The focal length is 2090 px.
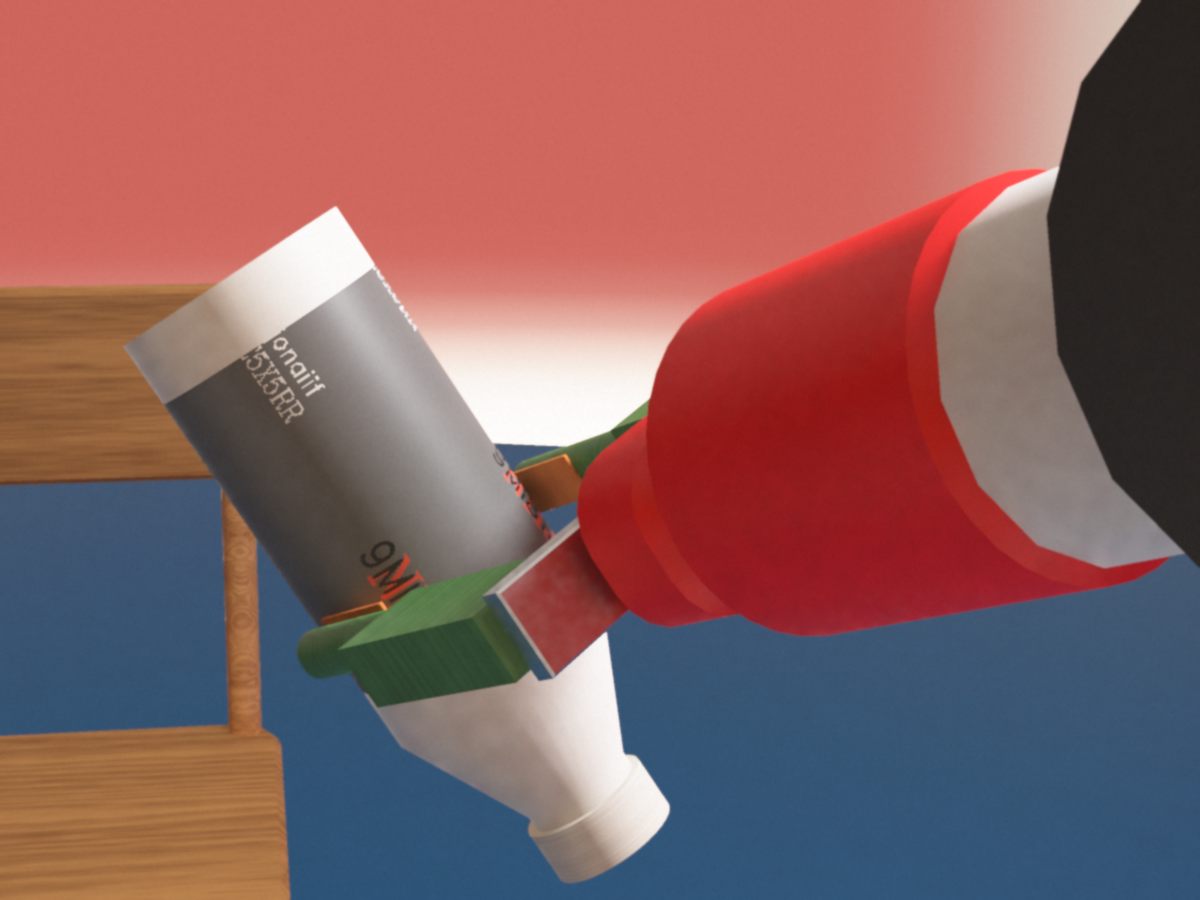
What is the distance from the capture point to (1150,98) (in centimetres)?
22.9

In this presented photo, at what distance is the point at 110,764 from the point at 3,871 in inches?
7.72

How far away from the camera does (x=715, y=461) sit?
12.60 inches

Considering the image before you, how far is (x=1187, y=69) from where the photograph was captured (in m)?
0.224

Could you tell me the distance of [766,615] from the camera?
13.21 inches

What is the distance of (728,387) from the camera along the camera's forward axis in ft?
1.043

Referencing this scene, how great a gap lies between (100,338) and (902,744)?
1.583 meters

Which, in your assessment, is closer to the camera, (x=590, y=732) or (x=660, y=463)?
(x=660, y=463)

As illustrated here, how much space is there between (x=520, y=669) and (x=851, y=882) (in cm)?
226.3

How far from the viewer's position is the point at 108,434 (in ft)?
5.641

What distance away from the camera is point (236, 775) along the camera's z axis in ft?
5.645

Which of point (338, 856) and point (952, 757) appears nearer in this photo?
point (338, 856)

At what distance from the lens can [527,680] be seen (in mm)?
445

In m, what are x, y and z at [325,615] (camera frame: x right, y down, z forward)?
(-0.059, 0.036, 0.450)

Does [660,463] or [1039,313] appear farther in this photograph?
[660,463]

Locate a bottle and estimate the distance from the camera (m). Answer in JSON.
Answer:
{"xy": [392, 517], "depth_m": 0.437}

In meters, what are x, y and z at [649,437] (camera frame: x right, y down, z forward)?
(0.008, -0.002, 0.335)

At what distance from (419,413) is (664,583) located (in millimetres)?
113
